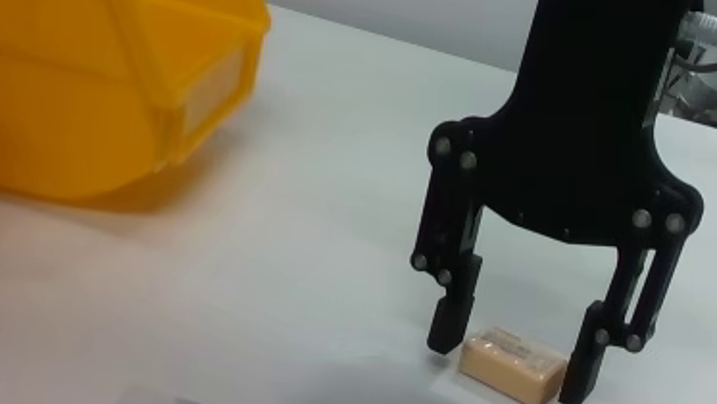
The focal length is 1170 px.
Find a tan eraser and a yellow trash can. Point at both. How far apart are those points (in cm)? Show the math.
Tan eraser: at (510, 364), depth ~ 39.9 cm
Yellow trash can: at (120, 20), depth ~ 42.5 cm
Difference in the image plane ~ 18.4 cm
Depth difference = 42.5 - 39.9 = 2.6 cm
Distance = sqrt(difference in the image plane**2 + depth difference**2) = sqrt(18.4**2 + 2.6**2) = 18.6 cm
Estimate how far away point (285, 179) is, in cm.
54.0
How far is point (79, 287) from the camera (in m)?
0.41
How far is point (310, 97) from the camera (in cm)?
66.1
